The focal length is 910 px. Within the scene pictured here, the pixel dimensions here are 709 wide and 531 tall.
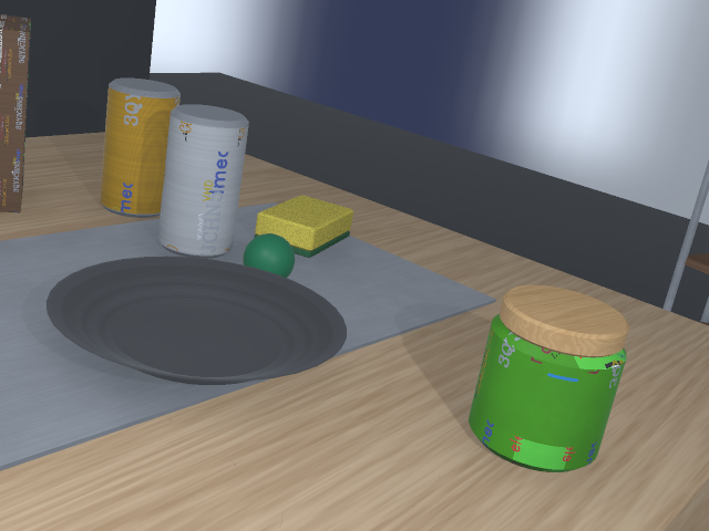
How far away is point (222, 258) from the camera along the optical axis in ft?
2.61

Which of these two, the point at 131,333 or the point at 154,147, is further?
the point at 154,147

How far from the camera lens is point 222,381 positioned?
1.754ft

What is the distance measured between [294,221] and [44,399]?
0.35 m

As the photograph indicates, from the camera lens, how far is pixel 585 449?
0.55 metres

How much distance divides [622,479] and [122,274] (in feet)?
1.24

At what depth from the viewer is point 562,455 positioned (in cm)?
54.4

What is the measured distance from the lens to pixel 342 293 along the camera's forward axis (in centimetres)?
76.6

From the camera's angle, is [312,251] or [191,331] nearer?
[191,331]

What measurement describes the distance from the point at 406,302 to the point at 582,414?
0.26m

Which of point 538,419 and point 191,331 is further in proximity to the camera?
point 191,331

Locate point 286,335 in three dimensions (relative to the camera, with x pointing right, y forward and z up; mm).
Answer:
(-49, 654, -51)

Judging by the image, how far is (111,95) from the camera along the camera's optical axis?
836 mm

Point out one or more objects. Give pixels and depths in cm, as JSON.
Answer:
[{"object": "jar", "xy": [548, 378], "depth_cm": 52.8}, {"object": "sponge", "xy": [306, 224], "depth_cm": 83.5}, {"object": "can", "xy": [136, 146], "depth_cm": 84.0}, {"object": "plate", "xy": [196, 319], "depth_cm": 66.0}]

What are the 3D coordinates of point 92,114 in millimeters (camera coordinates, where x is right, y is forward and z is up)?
(-352, 1223, 203)

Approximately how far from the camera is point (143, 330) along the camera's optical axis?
2.061 feet

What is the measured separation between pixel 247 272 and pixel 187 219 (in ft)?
0.30

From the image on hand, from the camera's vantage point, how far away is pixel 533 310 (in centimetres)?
54.4
